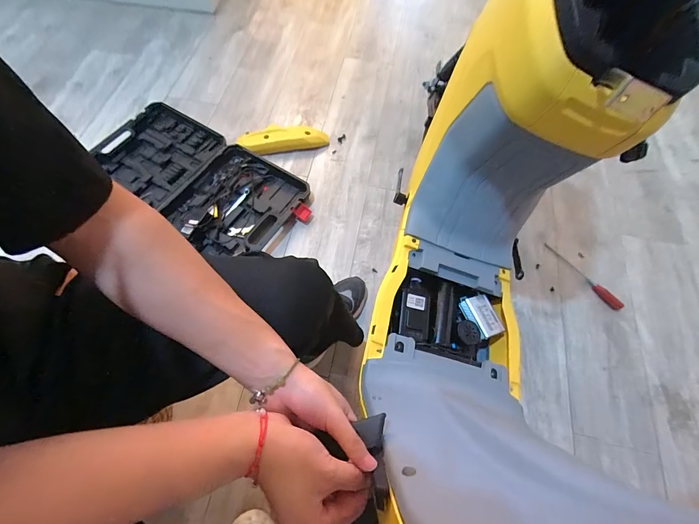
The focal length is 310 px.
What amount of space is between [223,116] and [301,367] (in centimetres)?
110.1

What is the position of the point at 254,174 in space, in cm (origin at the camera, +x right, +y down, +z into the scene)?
(-29.4, -27.2, 96.9)

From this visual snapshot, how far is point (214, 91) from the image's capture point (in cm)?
116.7

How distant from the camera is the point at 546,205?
0.957 metres

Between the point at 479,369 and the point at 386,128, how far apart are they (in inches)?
34.96

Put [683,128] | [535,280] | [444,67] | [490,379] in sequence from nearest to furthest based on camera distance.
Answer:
[490,379]
[444,67]
[535,280]
[683,128]

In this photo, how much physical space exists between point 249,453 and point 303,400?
0.073 m

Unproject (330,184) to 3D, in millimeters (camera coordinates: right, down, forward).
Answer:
(-59, -246, 993)

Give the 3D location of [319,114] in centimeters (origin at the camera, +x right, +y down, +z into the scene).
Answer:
(-10.5, -52.3, 110.7)

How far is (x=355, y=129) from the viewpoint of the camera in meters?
1.133

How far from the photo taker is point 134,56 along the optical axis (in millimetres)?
1173

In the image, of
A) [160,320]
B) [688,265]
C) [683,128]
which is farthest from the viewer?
[683,128]

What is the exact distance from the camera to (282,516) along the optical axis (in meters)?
0.261

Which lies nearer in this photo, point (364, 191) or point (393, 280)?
point (393, 280)

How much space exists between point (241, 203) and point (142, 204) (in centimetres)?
65.2

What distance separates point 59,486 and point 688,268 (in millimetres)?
1512

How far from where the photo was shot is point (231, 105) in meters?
1.136

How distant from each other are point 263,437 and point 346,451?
8.6 cm

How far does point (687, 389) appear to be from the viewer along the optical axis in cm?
80.7

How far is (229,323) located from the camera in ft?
0.980

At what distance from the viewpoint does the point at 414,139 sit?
1042 mm

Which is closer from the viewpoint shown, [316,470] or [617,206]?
[316,470]

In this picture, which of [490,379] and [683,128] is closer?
[490,379]
